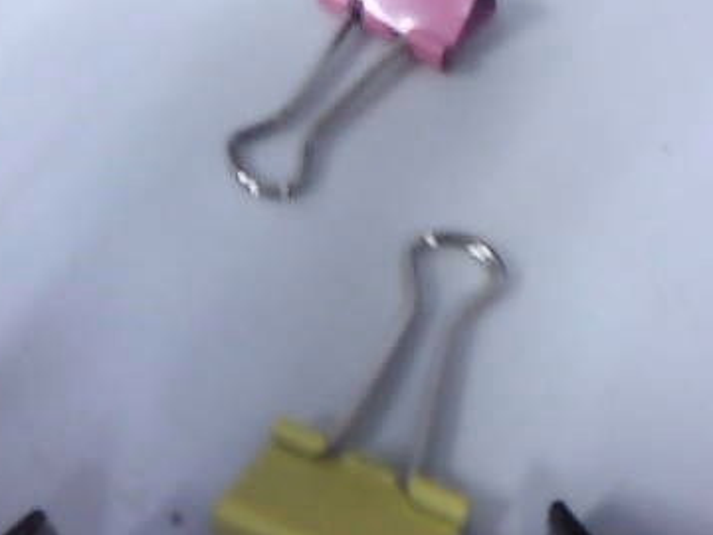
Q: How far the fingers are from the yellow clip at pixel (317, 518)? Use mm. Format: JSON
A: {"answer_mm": 6}
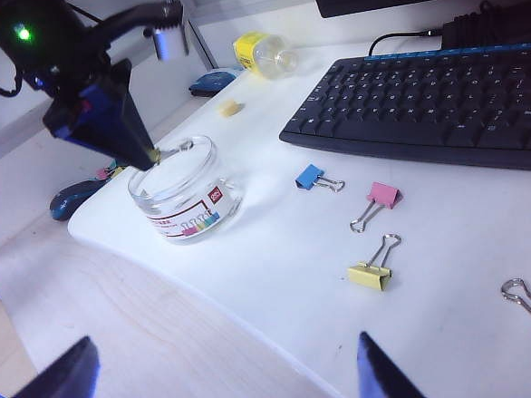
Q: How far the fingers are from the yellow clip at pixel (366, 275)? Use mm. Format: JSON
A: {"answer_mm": 204}
